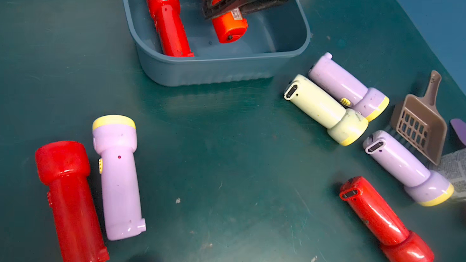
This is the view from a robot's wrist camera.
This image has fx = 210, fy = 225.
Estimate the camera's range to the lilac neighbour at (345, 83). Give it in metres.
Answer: about 0.327 metres
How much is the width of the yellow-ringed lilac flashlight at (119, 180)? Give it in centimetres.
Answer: about 3.4 centimetres
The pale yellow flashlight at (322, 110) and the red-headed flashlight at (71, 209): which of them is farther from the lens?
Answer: the pale yellow flashlight
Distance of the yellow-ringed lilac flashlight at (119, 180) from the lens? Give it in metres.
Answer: about 0.210 metres
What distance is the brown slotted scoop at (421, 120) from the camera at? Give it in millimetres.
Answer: about 367 millimetres
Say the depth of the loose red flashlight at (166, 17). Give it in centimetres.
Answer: about 27.4 centimetres
